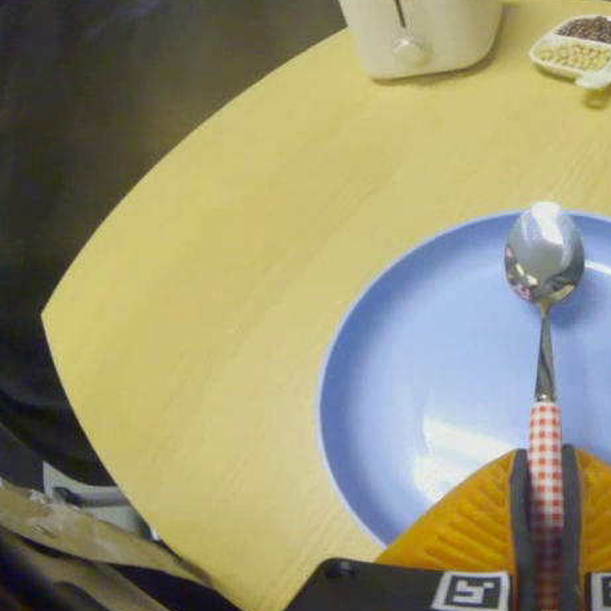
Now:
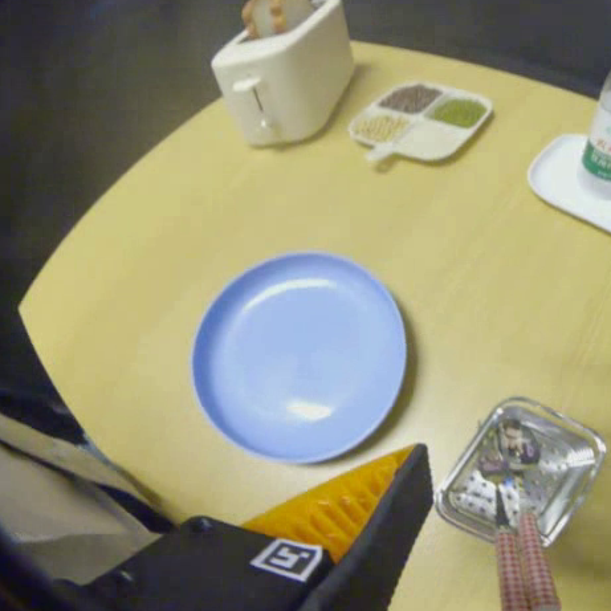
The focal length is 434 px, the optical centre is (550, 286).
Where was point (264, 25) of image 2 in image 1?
out of view
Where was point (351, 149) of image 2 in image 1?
[536, 81]
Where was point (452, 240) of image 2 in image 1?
out of view
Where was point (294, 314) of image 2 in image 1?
[516, 313]
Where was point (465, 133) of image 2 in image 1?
out of view
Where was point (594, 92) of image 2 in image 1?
out of view
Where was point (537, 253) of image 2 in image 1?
out of view
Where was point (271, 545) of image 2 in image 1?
on the gripper
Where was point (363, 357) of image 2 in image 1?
out of view
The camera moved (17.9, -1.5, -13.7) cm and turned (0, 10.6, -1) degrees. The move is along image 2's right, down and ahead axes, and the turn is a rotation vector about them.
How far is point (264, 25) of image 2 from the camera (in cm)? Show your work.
Match in image 1: out of view, so can't triangulate
Depth by eye ≈ 35.6 cm
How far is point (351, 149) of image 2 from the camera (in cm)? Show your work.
Match in image 1: (536, 81)
Lens distortion: too large to triangulate
Depth by eye ≈ 48.7 cm
